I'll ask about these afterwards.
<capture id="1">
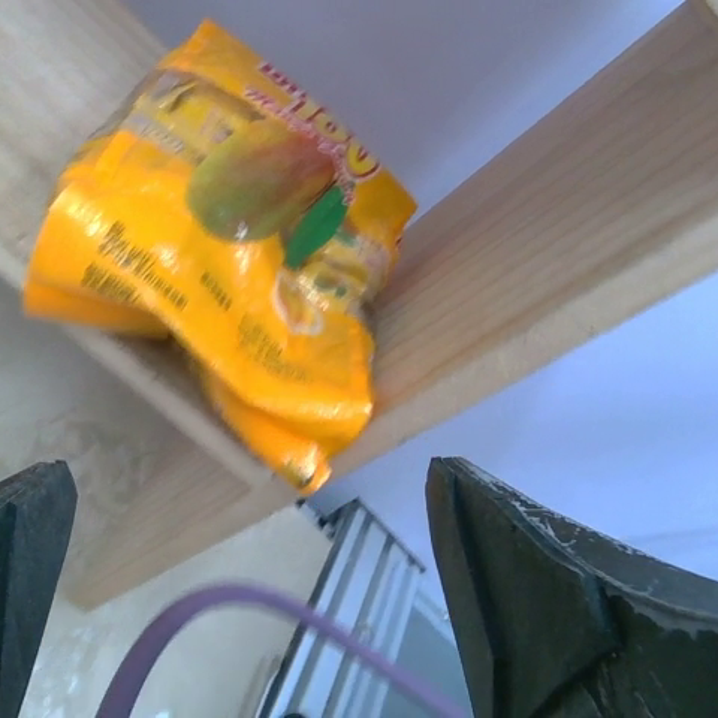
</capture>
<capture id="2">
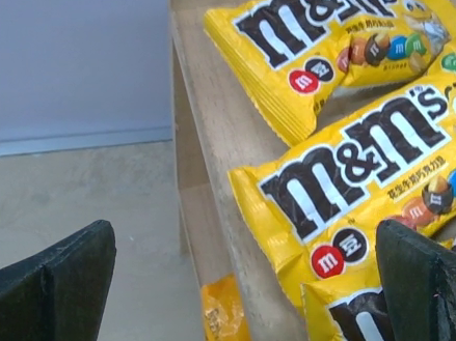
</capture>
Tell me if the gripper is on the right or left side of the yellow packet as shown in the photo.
Left

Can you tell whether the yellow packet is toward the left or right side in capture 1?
Left

